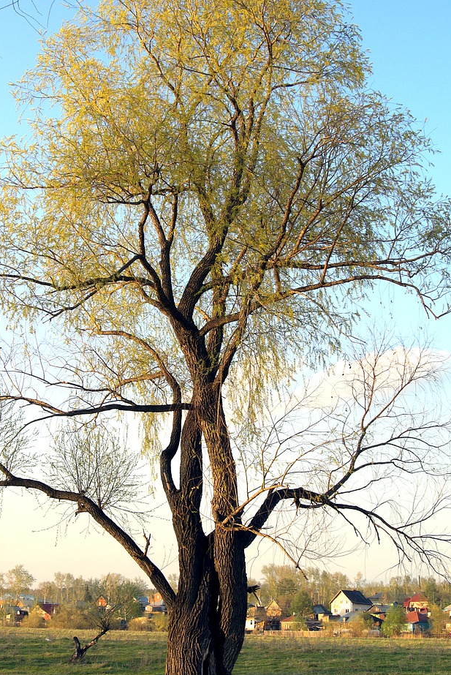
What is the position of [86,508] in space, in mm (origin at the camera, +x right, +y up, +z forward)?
(-2168, -2668, 11412)

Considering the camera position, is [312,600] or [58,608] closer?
[58,608]

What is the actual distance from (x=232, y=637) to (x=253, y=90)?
791 cm

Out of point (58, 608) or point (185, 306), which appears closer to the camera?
point (185, 306)

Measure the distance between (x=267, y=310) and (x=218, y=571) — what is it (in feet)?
12.8

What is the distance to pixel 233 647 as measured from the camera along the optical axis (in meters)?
10.7

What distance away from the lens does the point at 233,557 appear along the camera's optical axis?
34.5 feet

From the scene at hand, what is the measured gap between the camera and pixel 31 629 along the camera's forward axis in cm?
3742

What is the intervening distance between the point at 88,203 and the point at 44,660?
1634 cm

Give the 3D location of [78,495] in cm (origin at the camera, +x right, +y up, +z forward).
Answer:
(-230, -247, 1144)

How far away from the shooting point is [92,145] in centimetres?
980

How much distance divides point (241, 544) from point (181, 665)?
1899 mm

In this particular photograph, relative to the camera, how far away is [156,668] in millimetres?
20428

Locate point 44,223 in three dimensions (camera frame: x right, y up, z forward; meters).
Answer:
(-2.55, 1.61, 10.32)

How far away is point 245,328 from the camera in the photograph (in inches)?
399

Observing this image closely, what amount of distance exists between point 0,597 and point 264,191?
6796cm

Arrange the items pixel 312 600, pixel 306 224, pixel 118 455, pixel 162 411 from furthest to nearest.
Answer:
pixel 312 600, pixel 118 455, pixel 162 411, pixel 306 224

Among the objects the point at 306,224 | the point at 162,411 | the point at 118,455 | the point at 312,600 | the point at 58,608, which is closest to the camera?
the point at 306,224

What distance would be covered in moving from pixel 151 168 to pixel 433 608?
45914 millimetres

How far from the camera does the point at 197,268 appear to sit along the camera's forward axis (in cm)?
1112

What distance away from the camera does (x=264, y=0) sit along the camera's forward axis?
10.1 metres

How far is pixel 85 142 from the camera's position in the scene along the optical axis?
980 cm

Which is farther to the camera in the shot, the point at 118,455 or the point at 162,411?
the point at 118,455
